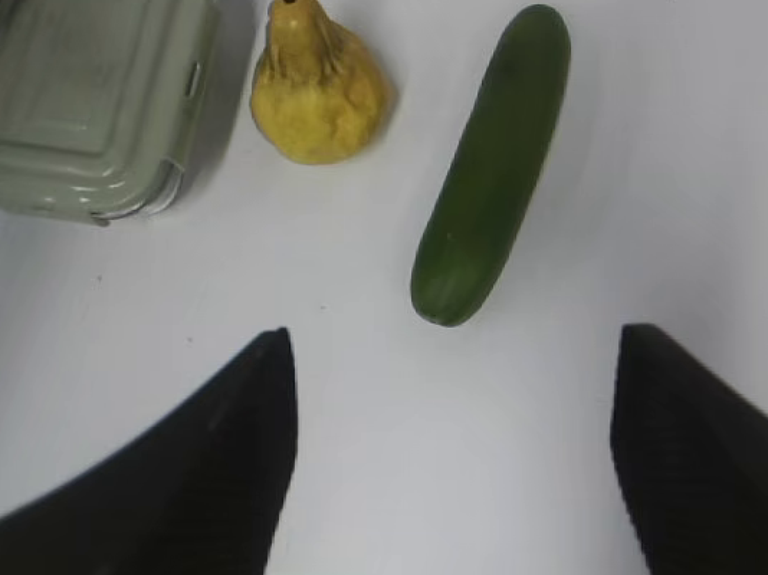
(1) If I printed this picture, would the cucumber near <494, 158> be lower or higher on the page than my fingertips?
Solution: Higher
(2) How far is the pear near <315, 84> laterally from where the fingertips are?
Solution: 6.0 cm left
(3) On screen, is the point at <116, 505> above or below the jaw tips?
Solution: Below
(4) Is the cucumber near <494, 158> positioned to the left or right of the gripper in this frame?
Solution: Right
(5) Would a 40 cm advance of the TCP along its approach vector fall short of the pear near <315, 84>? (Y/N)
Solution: N
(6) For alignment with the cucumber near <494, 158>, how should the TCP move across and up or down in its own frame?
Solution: 2.3 cm right; 3.7 cm down
